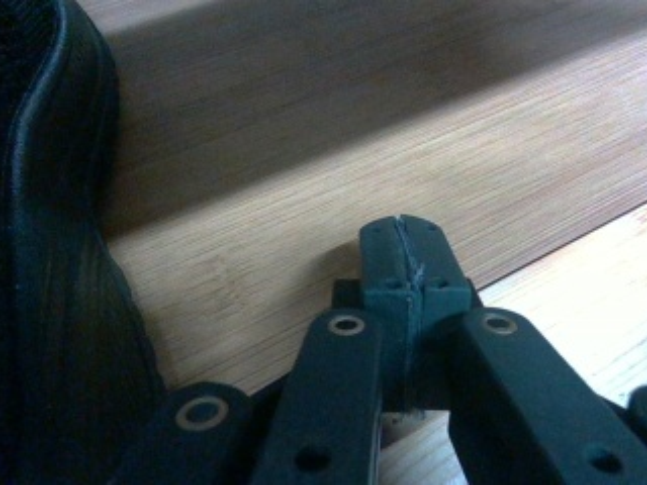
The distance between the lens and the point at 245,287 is 119mm.
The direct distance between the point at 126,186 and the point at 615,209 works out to 146mm.
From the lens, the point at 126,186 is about 139mm away.
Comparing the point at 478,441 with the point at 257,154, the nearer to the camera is the point at 478,441.
